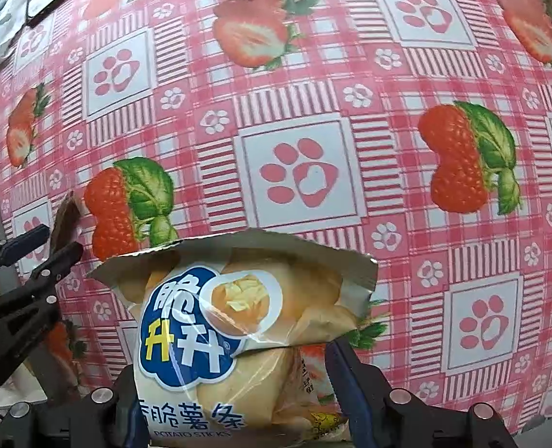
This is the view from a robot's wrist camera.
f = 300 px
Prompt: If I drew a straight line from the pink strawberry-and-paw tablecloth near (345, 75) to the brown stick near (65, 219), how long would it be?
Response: approximately 0.243 metres

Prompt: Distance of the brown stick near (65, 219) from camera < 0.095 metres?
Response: no

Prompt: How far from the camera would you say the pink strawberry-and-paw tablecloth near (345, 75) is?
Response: approximately 0.179 metres

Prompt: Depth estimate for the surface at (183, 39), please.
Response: approximately 0.189 metres

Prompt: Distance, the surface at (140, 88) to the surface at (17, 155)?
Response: approximately 0.163 metres

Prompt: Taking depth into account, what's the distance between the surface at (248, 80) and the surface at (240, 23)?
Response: approximately 0.052 metres

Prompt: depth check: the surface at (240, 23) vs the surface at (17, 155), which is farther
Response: the surface at (17, 155)

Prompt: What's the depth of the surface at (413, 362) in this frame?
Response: approximately 0.182 metres

